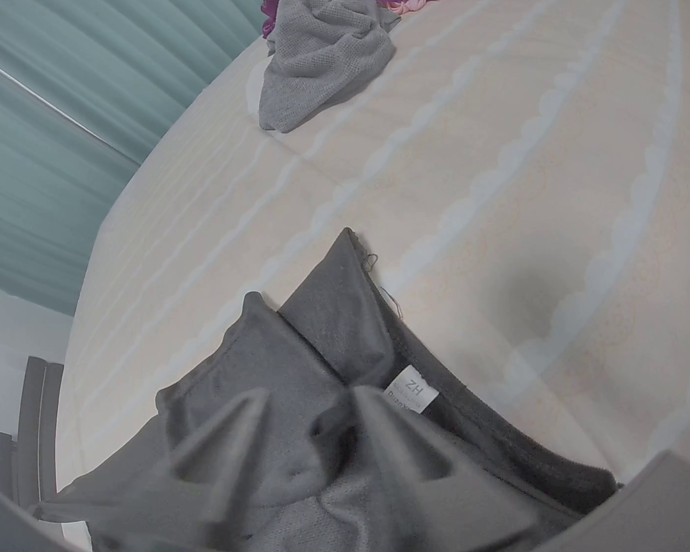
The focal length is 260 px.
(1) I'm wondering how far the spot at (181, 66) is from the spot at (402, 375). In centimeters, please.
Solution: Approx. 159.5 cm
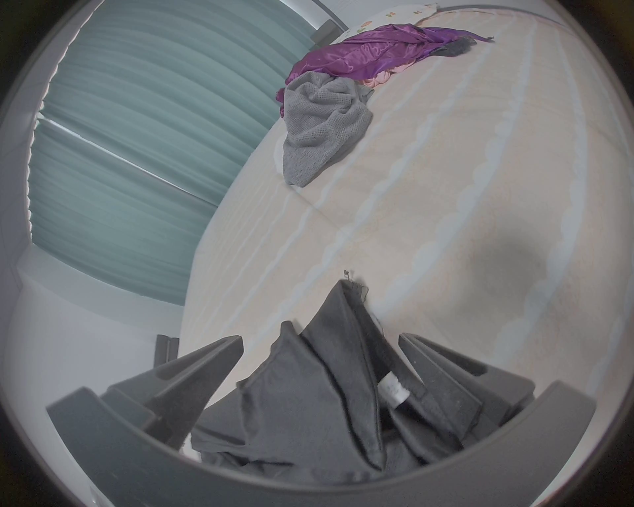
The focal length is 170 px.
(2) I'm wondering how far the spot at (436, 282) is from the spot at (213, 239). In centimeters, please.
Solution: Approx. 83.3 cm
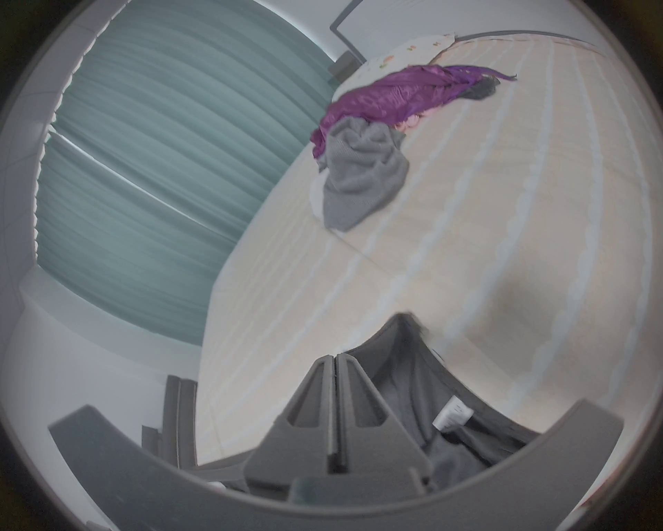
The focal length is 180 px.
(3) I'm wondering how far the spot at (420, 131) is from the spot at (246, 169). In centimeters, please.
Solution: Approx. 136.7 cm
